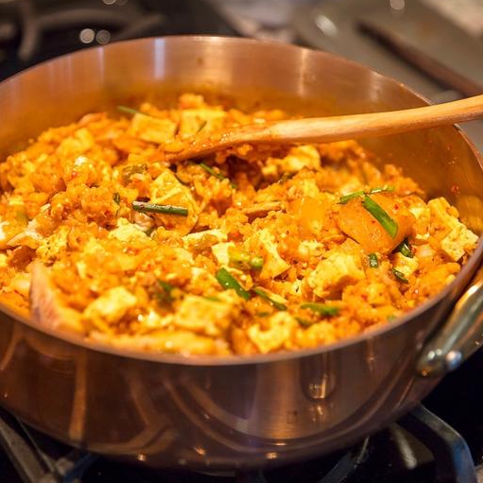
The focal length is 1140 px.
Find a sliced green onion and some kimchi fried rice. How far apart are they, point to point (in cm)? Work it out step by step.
Sliced green onion: at (159, 209), depth ≈ 52.0 cm
Kimchi fried rice: at (207, 237), depth ≈ 51.1 cm
Offset across the image ≈ 2.5 cm
Depth offset = 52.0 - 51.1 = 0.9 cm
Straight-line distance = √(offset across the image² + depth offset²) = √(2.5² + 0.9²) = 2.7 cm
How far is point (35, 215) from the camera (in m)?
0.537
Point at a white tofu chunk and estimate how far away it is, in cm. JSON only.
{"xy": [174, 198], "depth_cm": 52.5}
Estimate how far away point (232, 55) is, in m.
0.596
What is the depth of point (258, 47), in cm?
58.9
